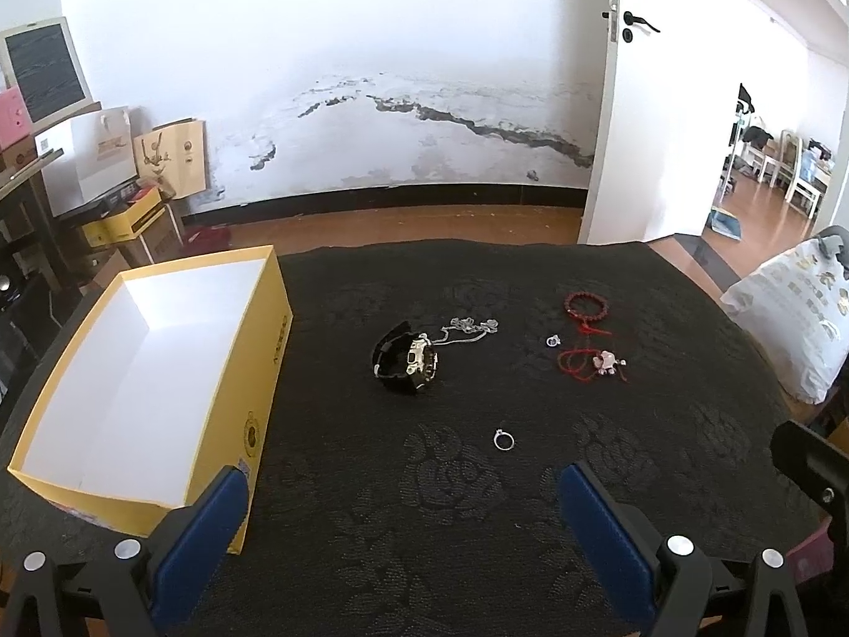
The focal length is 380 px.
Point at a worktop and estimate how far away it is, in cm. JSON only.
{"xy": [678, 452], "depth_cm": 32.1}
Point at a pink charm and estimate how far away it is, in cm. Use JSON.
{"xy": [608, 361], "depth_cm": 40.7}
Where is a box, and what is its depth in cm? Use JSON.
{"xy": [249, 390], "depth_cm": 32.8}
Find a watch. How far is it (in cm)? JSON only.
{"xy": [407, 360], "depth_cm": 37.5}
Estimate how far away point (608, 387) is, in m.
0.385
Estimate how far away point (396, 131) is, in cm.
144.0
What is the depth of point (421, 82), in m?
1.279
